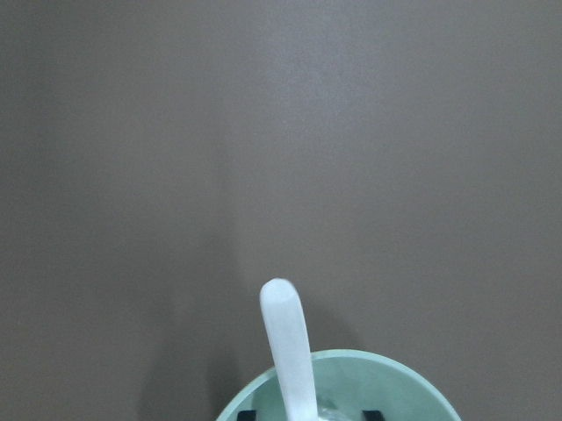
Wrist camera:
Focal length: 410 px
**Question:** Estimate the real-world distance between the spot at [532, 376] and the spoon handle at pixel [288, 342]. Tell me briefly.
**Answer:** Best guess: 17 cm.

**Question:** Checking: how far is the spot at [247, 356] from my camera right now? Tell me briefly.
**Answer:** 24 cm or so.

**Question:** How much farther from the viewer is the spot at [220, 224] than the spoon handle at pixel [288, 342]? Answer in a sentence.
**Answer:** The spot at [220, 224] is farther by 6 cm.

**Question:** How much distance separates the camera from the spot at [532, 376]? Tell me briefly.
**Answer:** Approximately 26 cm.

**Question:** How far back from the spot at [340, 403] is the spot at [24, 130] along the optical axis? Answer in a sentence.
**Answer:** The spot at [24, 130] is 5 cm farther back.

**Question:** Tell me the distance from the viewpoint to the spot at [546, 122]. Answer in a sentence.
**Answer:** It's about 29 cm away.

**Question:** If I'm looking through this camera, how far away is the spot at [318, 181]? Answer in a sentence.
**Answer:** The depth is 27 cm.

